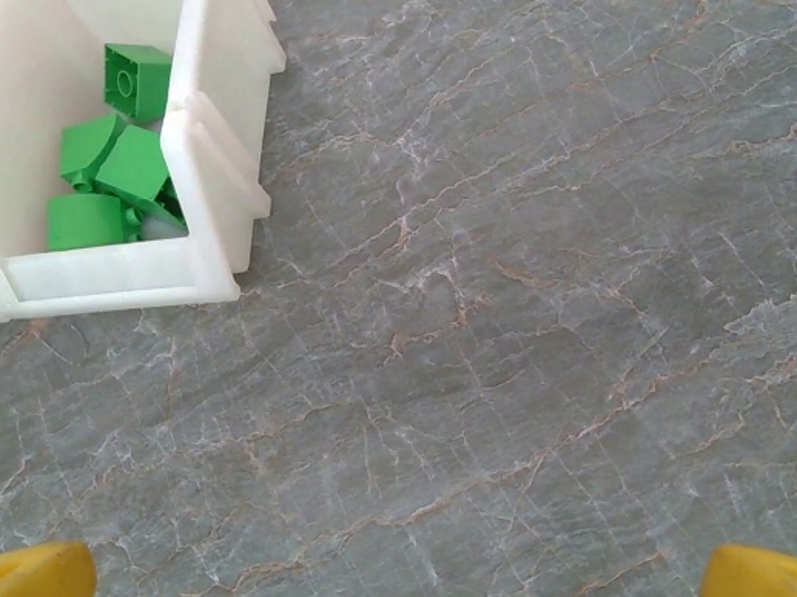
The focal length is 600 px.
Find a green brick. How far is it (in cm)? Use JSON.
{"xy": [133, 175], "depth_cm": 27.8}
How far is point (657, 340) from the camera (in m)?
0.23
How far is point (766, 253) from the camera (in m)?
0.23
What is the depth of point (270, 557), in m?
0.24
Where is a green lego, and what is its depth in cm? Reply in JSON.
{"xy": [88, 142], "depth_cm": 29.3}
